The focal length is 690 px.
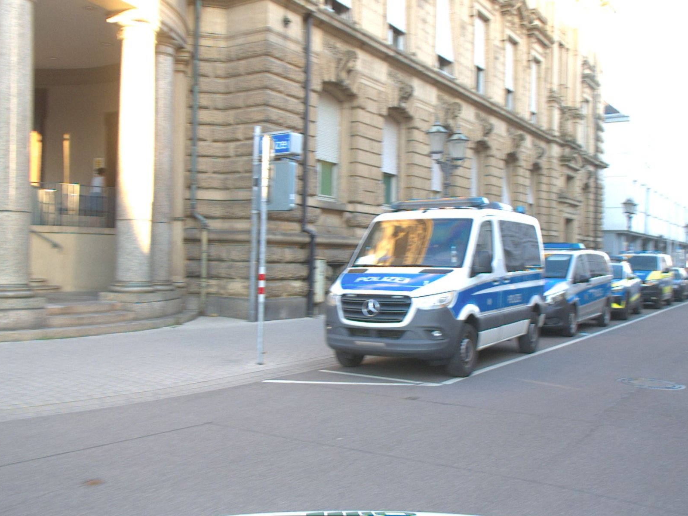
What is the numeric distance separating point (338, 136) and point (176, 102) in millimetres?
5234

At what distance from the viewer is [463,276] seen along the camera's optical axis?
934cm

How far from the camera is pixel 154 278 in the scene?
14.7 metres

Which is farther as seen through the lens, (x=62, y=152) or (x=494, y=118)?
(x=494, y=118)

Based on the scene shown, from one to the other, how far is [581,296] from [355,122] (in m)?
7.86

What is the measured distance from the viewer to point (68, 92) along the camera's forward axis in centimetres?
1984

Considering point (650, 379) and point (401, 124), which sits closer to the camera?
point (650, 379)

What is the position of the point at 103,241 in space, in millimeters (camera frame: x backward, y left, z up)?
(-16641, 5816, 374)

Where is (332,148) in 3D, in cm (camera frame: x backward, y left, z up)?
(-1949, 33, 294)

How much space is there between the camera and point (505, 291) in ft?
34.6

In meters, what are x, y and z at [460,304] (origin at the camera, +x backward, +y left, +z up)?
(-9.10, -1.52, -0.58)

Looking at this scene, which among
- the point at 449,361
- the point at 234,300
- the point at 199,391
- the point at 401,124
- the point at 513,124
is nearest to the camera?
the point at 199,391

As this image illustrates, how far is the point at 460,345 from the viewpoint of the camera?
9.15m

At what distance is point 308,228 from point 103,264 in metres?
5.08

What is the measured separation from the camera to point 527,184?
32593 millimetres

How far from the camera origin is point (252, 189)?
16294 millimetres

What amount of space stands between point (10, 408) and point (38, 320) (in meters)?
4.82

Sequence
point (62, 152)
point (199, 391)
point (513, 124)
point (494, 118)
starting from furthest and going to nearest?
1. point (513, 124)
2. point (494, 118)
3. point (62, 152)
4. point (199, 391)

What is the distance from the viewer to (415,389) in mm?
8463

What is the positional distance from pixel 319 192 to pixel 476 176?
458 inches

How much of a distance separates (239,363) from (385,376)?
2245 mm

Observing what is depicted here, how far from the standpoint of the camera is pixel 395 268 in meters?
9.65

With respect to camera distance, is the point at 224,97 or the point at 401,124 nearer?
the point at 224,97
